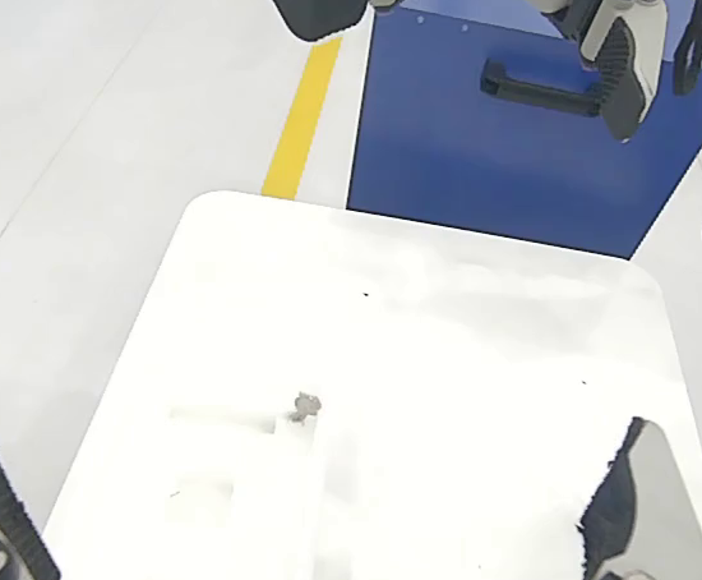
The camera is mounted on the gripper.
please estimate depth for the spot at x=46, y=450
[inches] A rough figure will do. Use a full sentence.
The distance between the lens and the spot at x=46, y=450 is 45 inches.
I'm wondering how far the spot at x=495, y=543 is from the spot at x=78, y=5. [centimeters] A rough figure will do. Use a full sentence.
The vector from the spot at x=78, y=5 to the spot at x=495, y=543 has a length of 262 centimeters.
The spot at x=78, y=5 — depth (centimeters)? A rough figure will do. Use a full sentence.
From where the picture was taken, the spot at x=78, y=5 is about 246 centimeters away.
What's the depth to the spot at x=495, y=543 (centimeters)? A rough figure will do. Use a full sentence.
The camera sees the spot at x=495, y=543 at a depth of 51 centimeters.
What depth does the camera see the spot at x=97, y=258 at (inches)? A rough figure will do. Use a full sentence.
The camera is separated from the spot at x=97, y=258 by 61 inches.
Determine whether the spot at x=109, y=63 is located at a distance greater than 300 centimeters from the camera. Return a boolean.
false
